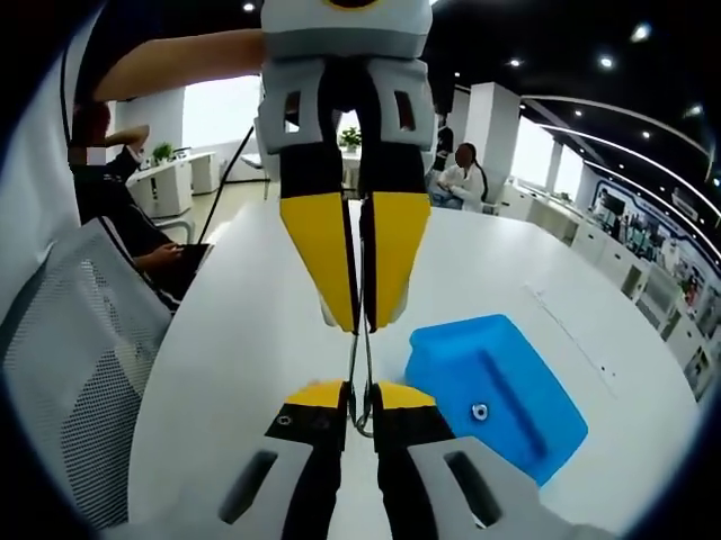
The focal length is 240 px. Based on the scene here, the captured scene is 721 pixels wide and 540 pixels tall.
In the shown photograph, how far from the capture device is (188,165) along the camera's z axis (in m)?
2.466

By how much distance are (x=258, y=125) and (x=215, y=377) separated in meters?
0.213

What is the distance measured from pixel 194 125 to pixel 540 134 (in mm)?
7061

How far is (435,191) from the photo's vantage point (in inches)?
81.08

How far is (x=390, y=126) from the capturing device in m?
0.081

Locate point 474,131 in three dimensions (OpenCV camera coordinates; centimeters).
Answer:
(201.2, -258.6, 334.4)

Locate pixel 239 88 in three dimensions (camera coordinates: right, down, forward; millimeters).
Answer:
(-2204, -3363, 2843)

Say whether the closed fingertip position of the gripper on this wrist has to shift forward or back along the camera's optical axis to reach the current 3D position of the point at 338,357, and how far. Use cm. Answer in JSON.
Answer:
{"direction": "forward", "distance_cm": 10.3}

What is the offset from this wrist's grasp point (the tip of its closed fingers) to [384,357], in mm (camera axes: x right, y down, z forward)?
(19, 22, 109)

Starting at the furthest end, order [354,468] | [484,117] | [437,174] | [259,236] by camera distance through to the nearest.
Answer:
1. [484,117]
2. [437,174]
3. [259,236]
4. [354,468]

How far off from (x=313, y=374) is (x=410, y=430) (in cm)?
16.0

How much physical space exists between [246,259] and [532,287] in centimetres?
53.8

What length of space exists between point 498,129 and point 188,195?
5.076 meters

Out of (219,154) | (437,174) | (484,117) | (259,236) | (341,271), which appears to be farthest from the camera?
(219,154)

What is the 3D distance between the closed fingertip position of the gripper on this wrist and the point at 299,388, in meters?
0.098

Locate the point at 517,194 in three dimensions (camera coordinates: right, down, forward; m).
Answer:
(2.096, -1.100, 2.586)

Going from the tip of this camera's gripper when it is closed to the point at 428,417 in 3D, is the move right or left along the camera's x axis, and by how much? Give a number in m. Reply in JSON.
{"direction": "right", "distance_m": 0.020}

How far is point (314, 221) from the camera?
0.074 m

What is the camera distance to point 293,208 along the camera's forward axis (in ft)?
0.241

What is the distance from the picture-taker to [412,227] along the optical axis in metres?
0.079

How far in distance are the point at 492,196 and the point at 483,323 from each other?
2468 mm

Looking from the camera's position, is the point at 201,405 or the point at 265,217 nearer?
the point at 201,405

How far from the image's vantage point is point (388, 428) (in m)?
0.068

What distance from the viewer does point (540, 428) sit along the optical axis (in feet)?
0.485

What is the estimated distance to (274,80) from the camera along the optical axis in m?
0.078

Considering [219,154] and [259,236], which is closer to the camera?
[259,236]

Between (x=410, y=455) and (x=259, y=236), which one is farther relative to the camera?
(x=259, y=236)
